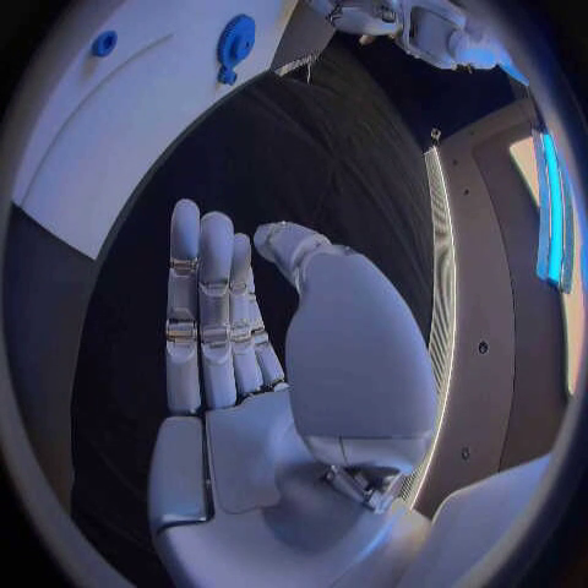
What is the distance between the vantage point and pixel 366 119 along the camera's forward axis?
93.4 centimetres

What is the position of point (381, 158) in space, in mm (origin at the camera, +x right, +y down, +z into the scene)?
(688, -815, 964)

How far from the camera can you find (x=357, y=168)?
832 millimetres

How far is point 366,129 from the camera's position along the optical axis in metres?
0.92

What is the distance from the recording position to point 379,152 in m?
0.96

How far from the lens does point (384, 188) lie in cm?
94.7

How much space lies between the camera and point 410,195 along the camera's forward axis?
114.3cm

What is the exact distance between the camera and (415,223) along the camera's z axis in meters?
1.15

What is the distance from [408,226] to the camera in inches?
42.57

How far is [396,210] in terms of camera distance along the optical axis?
1.00 metres
